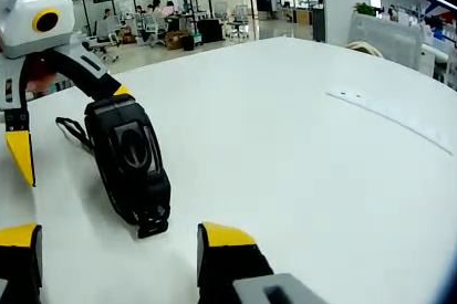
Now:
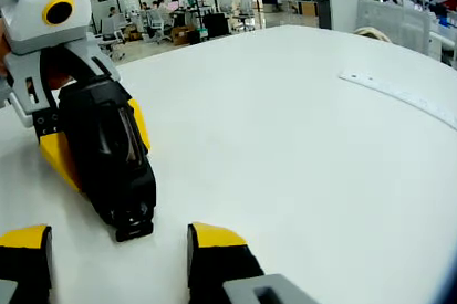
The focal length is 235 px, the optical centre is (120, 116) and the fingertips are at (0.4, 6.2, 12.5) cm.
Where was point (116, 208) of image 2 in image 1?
[136, 209]
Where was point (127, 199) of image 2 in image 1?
[147, 202]
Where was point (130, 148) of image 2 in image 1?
[151, 159]
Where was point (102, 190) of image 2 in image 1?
[126, 194]
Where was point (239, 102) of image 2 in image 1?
[235, 115]
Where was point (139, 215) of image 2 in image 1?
[157, 215]
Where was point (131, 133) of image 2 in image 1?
[153, 146]
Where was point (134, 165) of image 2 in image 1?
[153, 173]
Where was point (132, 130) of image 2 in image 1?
[153, 144]
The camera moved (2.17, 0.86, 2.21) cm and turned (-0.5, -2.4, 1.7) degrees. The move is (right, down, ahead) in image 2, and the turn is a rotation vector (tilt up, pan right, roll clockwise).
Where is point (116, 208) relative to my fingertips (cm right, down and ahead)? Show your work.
Match in image 1: (136, 209)
Lens distortion: small
Without the rotation = (136, 209) rotated by (0.5, 2.4, -1.7) degrees = (149, 206)
Shift in x = 149 − 116 = 33 px
Pixels from centre = 149 − 120 = 29 px
Depth = (focal length × move right − pixels from centre × move ahead) ÷ shift = (235 × 2.17 − 29 × 2.21) ÷ 33 = (509.95 − 64.09) ÷ 33 = 445.86 ÷ 33 = 13.5 cm
Right of the camera ≈ -0.2 cm
Down from the camera ≈ 5.6 cm
From the fingertips = (right, down, depth) − fingertips = (-0.2, 5.6, 13.5) − (0.4, 6.2, 12.5) = (-0.6, -0.6, 1.0) cm
Would closing now pinch that exact spot? maybe
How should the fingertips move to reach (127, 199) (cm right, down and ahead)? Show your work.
Match in image 1: (147, 202)
Lens distortion: small
Without the rotation = (147, 202) rotated by (0.5, 2.4, -1.7) degrees = (159, 199)
Shift in x = 159 − 127 = 32 px
Pixels from centre = 159 − 120 = 39 px
Depth = (focal length × move right − pixels from centre × move ahead) ÷ shift = (235 × 2.17 − 39 × 2.21) ÷ 32 = (509.95 − 86.19) ÷ 32 = 423.76 ÷ 32 = 13.2 cm
Right of the camera ≈ 0.4 cm
Down from the camera ≈ 4.9 cm
From the fingertips = (right, down, depth) − fingertips = (0.4, 4.9, 13.2) − (0.4, 6.2, 12.5) = (0.0, -1.3, 0.7) cm
Would closing now pinch that exact spot? maybe
